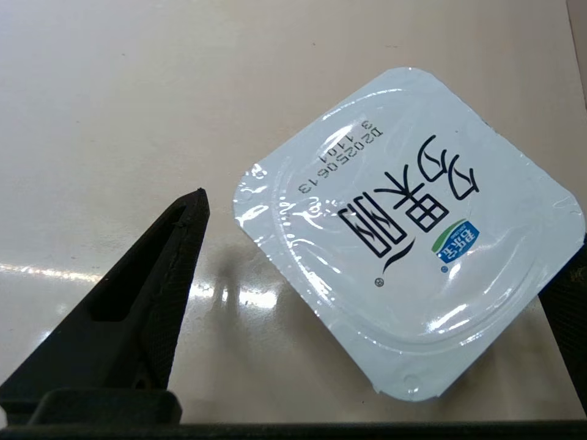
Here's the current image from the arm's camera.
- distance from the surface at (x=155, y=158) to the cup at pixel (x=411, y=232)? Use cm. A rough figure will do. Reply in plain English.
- The surface at (x=155, y=158) and the cup at pixel (x=411, y=232) sit about 12cm from each other.
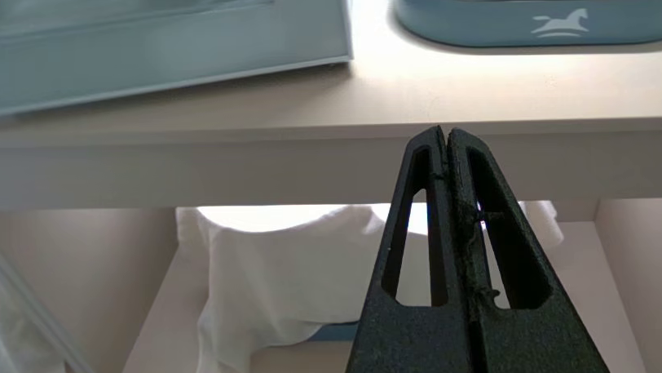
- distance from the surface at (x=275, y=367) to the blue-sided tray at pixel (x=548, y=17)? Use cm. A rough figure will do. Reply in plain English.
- The surface at (x=275, y=367) and the blue-sided tray at pixel (x=548, y=17) sit about 64cm from each other.
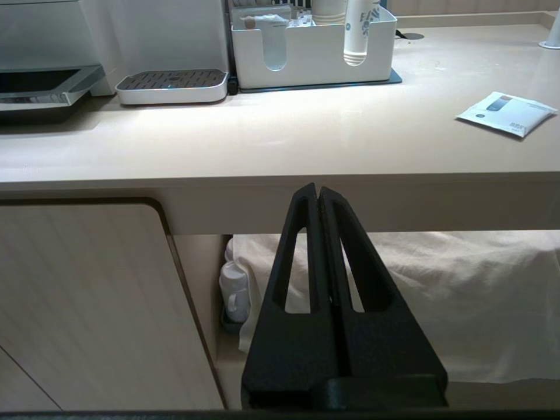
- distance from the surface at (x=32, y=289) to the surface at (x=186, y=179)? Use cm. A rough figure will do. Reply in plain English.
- The surface at (x=32, y=289) and the surface at (x=186, y=179) sit about 37cm from each other.
